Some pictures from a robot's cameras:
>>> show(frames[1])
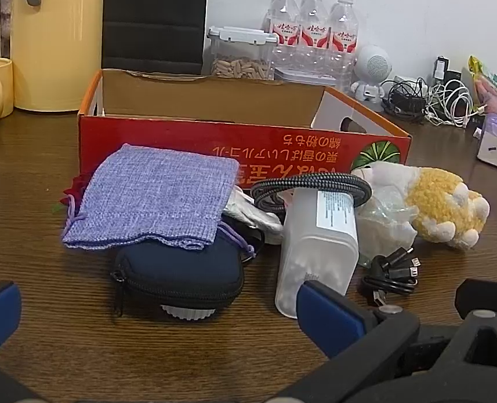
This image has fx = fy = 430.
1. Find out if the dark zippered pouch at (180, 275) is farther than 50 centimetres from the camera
no
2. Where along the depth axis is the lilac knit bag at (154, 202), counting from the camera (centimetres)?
Approximately 26.5 centimetres.
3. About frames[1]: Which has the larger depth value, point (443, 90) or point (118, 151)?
That would be point (443, 90).
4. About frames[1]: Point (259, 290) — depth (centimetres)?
I'd estimate 28.9 centimetres.
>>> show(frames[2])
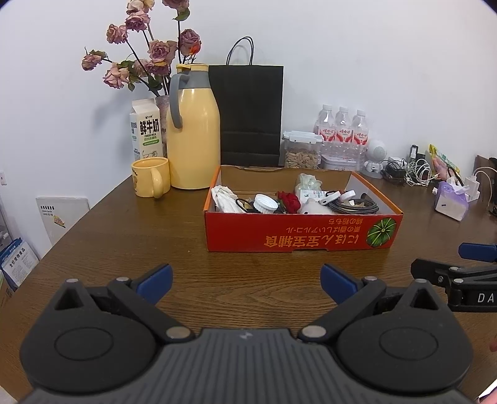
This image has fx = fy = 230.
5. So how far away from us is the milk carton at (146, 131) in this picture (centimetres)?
Approximately 58.5 centimetres.
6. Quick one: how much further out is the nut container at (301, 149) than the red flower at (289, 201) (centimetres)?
Approximately 23.6 centimetres.
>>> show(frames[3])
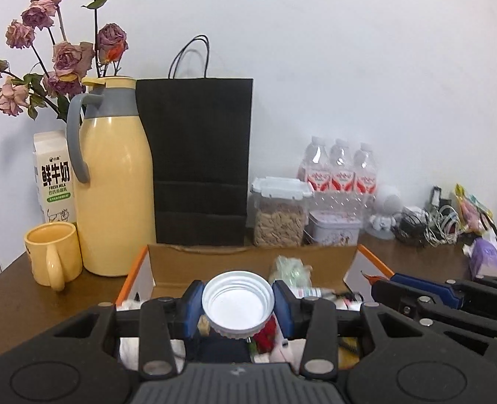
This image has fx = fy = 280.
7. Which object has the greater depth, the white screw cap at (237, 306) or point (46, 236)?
Probably point (46, 236).
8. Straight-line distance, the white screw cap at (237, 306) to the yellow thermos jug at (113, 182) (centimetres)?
approx 32.0 centimetres
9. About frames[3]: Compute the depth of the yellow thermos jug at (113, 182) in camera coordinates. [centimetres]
Roughly 37.1 centimetres from the viewpoint.
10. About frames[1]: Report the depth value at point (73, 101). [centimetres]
The camera is 57.1 centimetres from point (73, 101).
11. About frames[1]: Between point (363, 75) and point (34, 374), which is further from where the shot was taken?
I'd go with point (363, 75).
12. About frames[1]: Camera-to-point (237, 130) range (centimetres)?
Around 37.7 centimetres.
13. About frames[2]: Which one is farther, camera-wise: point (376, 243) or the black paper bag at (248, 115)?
I'd go with the black paper bag at (248, 115).
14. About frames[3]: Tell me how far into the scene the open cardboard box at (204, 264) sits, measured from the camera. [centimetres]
Roughly 38.7 centimetres.
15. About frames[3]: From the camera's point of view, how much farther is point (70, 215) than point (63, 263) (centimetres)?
About 12.1 centimetres further away.
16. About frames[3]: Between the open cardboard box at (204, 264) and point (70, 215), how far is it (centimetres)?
~30.9 centimetres
